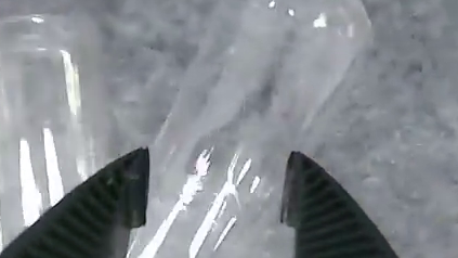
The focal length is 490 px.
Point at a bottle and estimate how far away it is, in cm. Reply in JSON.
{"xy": [289, 31], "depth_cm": 15.5}
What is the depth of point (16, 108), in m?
0.173
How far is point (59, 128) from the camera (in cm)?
17.4
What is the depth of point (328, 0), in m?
0.151
